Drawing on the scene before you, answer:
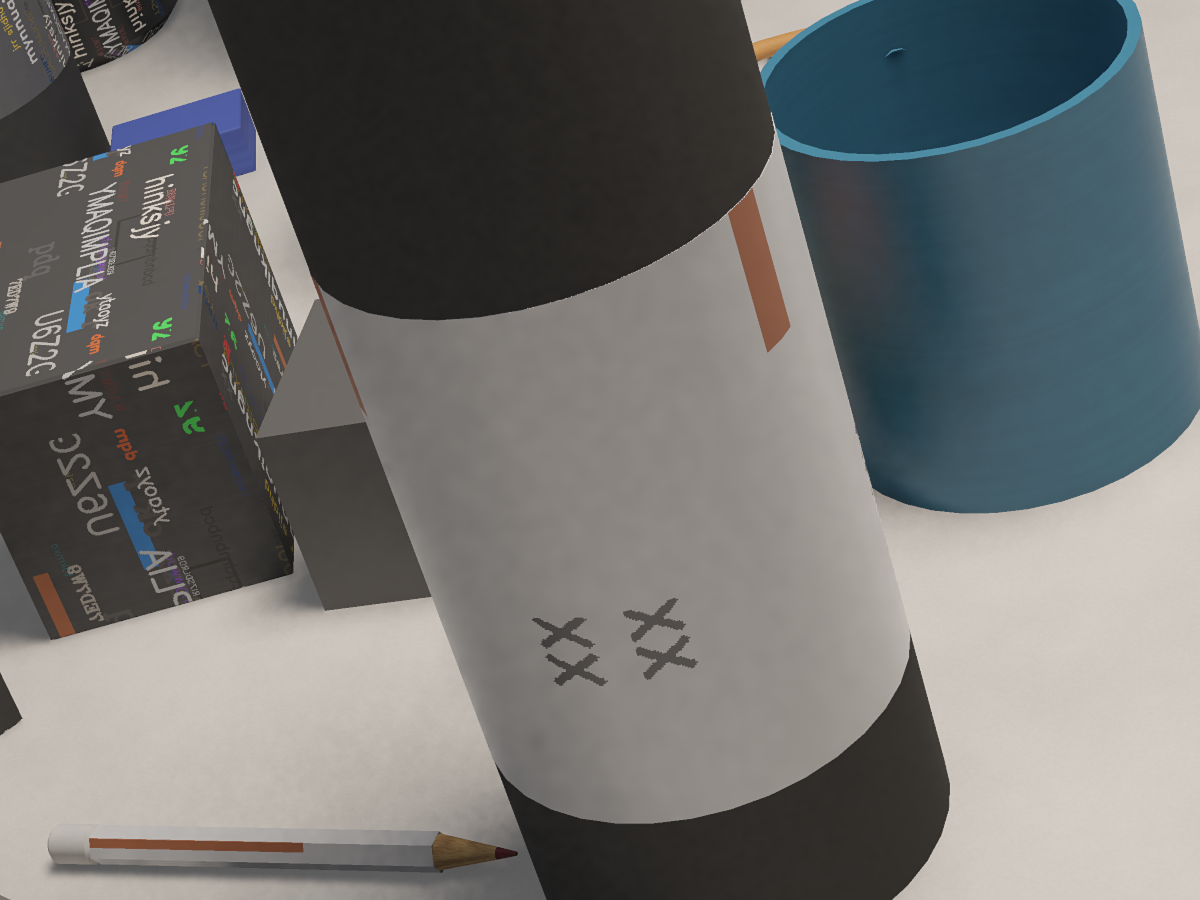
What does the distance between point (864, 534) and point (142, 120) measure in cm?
46.7

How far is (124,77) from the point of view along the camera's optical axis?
102.9cm

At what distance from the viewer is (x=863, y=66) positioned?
69.7cm

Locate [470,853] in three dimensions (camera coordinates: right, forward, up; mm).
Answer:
(-27, 610, -85)

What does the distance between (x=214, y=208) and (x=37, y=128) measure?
19.5cm

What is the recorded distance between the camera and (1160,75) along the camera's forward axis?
32.40 inches

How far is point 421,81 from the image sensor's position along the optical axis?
46.4 centimetres

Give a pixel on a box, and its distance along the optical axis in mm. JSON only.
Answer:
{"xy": [137, 384], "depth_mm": 696}

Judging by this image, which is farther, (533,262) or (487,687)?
(487,687)

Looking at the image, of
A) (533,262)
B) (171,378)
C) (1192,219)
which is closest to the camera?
(533,262)

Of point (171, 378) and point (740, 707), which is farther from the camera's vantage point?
point (171, 378)

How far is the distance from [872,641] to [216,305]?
0.785ft

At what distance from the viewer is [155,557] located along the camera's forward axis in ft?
2.37

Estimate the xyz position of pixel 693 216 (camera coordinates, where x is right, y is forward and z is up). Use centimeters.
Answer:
(1.6, 48.9, 3.9)

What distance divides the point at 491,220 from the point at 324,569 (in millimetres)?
242

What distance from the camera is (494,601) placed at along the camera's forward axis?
0.53 m

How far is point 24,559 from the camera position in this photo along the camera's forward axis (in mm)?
720

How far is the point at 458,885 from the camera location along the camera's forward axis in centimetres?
61.2
